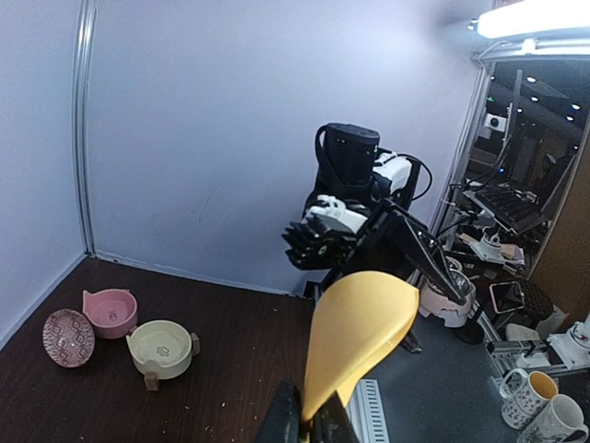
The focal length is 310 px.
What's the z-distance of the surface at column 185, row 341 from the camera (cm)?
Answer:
56.7 cm.
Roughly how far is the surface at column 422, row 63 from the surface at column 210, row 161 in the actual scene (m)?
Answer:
0.578 m.
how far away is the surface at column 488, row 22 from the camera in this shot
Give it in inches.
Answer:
17.2 in.
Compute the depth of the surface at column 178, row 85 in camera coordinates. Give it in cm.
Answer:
65.8 cm.
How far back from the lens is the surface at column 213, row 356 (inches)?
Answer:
23.6 in.
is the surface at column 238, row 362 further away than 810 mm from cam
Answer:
No.
